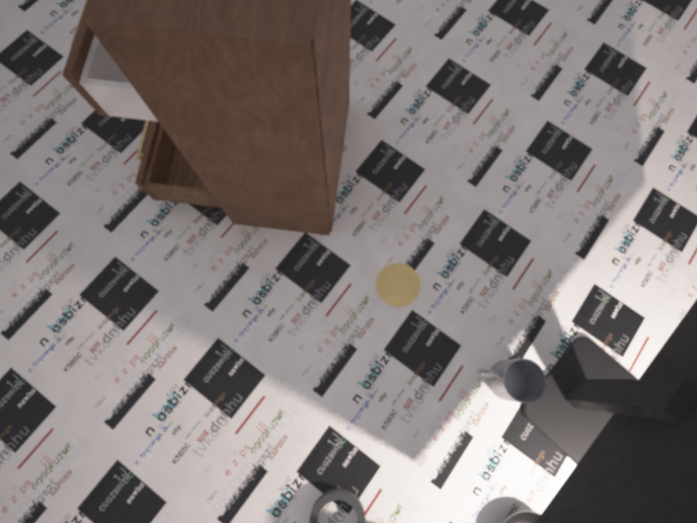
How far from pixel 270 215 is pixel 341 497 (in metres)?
0.56

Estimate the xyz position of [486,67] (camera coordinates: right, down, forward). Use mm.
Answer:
(347, -485, 1050)

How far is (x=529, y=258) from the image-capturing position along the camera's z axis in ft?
3.01

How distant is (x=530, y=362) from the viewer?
2.561 feet

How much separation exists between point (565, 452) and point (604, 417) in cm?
10.9

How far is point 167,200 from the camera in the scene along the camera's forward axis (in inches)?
36.25

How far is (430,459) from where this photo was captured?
804mm

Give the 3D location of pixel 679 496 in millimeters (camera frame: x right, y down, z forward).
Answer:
(391, 278, 475)

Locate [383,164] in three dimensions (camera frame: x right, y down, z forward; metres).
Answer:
(0.082, -0.224, 0.975)

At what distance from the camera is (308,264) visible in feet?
2.98

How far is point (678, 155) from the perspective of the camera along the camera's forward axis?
0.99 metres

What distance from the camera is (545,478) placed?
2.609 feet

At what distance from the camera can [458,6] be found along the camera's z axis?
3.608 ft

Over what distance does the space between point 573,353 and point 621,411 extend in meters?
0.19

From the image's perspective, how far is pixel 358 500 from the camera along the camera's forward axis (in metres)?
0.77

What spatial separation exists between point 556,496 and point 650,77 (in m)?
1.02

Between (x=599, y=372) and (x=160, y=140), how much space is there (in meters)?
1.03

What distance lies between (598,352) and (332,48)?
0.78 meters
